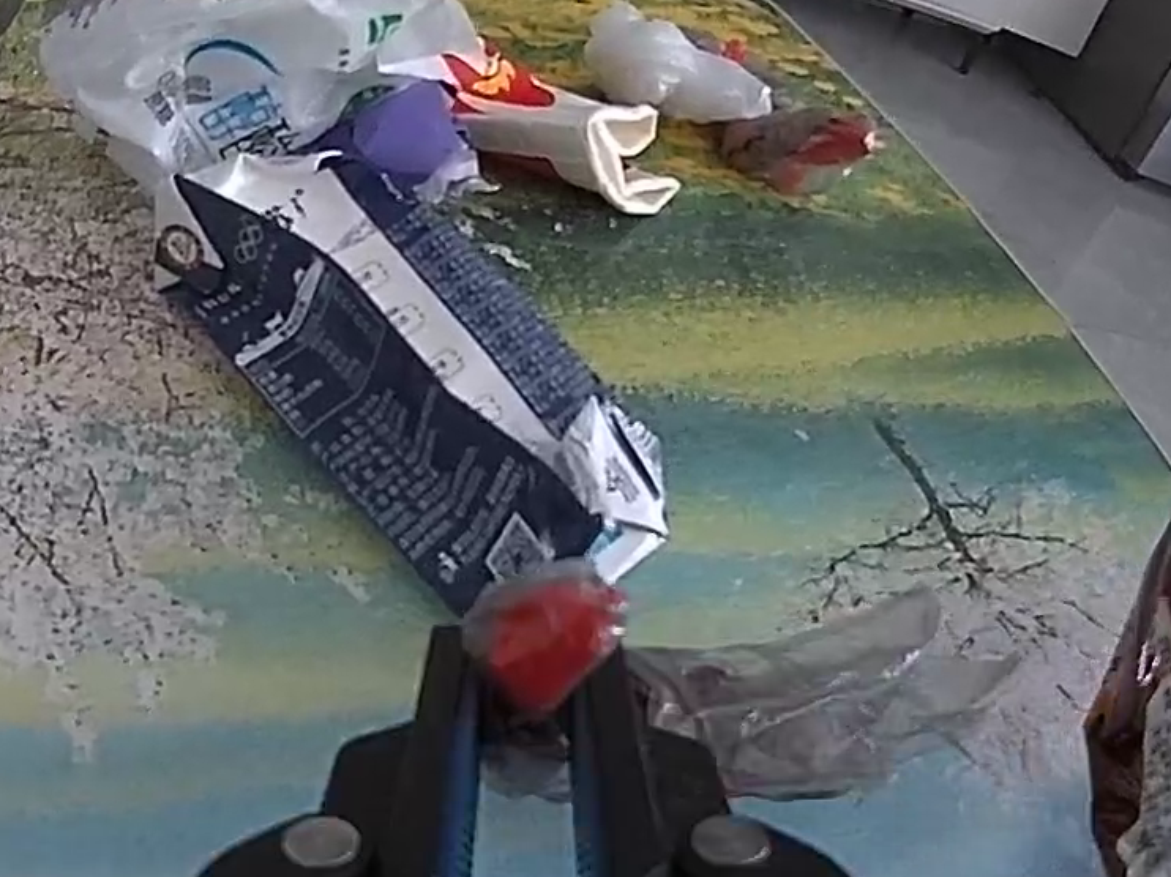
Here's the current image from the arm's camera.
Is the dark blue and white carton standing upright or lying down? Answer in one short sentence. The carton is lying down on its side.
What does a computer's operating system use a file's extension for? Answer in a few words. Identifying the file type
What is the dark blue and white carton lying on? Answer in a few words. A table with a painted-looking surface
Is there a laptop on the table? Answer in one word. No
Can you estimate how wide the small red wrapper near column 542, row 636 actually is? 1.7 centimeters.
